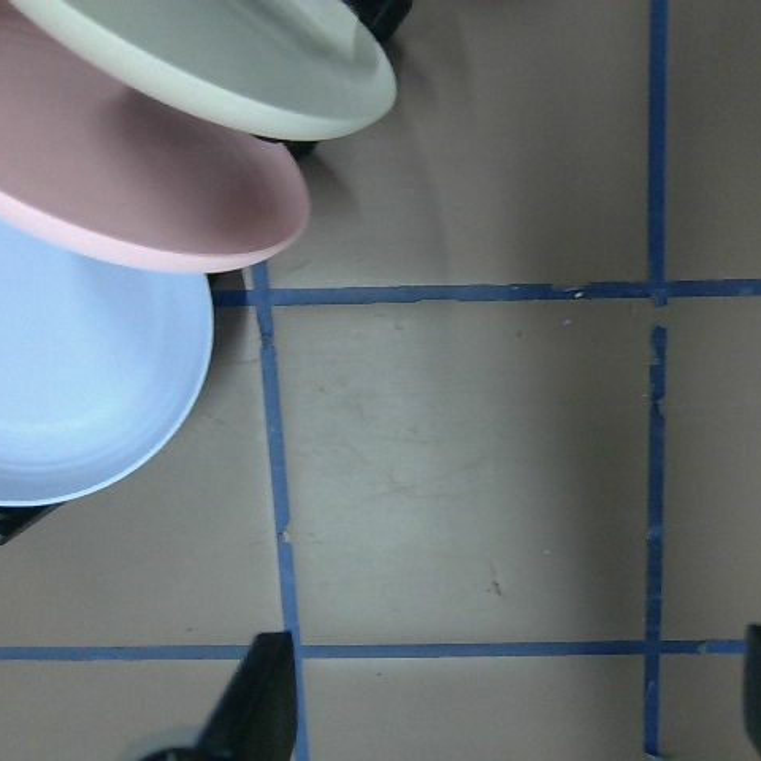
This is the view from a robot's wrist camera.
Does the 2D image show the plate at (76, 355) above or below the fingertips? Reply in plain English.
The plate at (76, 355) appears above the fingertips in the 2D image.
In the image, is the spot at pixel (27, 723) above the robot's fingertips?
No.
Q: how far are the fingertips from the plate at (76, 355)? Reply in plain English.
Looks like 346 mm.
